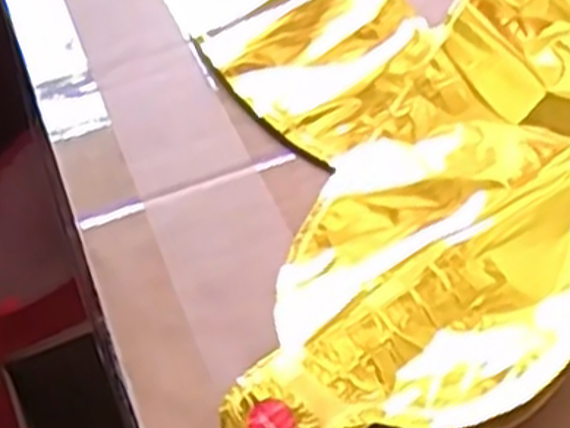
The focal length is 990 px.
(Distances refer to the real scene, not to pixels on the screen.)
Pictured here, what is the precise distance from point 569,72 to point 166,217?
18.8cm

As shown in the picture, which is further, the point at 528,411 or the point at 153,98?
the point at 153,98

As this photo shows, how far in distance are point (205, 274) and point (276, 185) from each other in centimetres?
5.2

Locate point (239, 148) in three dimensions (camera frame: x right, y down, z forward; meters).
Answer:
(-0.020, -0.028, 0.425)

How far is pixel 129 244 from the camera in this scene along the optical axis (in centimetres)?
40.2

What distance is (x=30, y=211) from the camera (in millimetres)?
1064

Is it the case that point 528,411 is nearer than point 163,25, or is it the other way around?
point 528,411

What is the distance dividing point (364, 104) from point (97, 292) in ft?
0.478

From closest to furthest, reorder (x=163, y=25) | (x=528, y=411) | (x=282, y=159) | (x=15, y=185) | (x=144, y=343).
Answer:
1. (x=528, y=411)
2. (x=144, y=343)
3. (x=282, y=159)
4. (x=163, y=25)
5. (x=15, y=185)

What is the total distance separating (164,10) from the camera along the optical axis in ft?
1.619

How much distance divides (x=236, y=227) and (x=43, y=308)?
0.531 metres

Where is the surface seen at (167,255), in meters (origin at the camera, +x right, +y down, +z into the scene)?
(-0.047, 0.016, 0.396)

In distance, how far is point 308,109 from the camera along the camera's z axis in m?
0.436

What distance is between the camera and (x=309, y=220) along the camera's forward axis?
15.38 inches

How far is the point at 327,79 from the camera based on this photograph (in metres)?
0.444

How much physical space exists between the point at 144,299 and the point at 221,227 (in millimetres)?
44

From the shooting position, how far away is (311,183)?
0.409 meters

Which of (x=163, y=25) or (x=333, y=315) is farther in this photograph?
(x=163, y=25)

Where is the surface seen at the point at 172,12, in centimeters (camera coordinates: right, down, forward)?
(-5.7, -10.1, 49.2)

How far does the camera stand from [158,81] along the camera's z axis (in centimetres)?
45.9

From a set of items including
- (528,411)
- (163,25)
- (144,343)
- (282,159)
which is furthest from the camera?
(163,25)

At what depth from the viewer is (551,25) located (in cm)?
45.0

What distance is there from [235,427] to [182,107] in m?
0.165
